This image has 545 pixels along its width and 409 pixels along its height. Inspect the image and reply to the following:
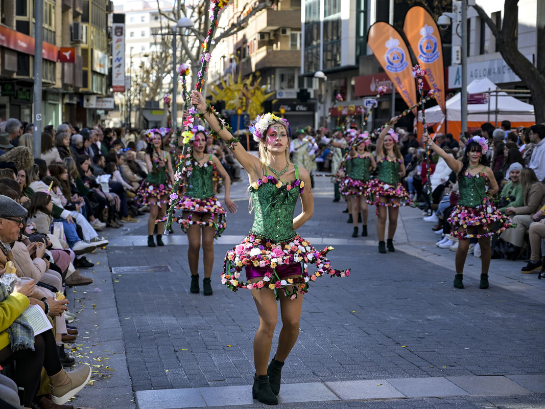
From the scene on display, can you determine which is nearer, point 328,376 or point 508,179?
point 328,376

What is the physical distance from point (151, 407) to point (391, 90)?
123 ft

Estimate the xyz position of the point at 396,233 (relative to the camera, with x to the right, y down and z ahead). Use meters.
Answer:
(2.63, 0.62, 15.76)

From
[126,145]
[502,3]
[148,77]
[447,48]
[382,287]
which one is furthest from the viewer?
[148,77]

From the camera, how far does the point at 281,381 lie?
18.7ft

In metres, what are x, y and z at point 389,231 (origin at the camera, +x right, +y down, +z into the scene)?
(2.06, 0.48, 13.03)

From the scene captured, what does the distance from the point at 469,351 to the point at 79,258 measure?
6277 millimetres

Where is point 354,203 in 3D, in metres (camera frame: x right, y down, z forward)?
(1.70, -0.03, 15.47)

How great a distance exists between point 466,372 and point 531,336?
1611mm

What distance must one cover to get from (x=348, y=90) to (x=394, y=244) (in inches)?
1656

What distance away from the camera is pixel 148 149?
13.6 m

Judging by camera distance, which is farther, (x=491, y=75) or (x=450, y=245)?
(x=491, y=75)

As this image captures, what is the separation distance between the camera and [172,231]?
45.3 ft

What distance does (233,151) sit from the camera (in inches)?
213

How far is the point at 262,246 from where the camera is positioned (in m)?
5.39

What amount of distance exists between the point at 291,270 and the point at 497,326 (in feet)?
10.6

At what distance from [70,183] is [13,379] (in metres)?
8.59

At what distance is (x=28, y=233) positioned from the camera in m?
7.92

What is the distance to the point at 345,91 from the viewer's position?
55846 millimetres

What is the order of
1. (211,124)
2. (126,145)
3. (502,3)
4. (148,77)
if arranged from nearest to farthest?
(211,124) → (126,145) → (502,3) → (148,77)

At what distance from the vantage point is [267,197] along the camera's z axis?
550cm

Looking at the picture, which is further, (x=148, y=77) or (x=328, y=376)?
(x=148, y=77)

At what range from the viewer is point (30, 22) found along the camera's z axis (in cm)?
2815
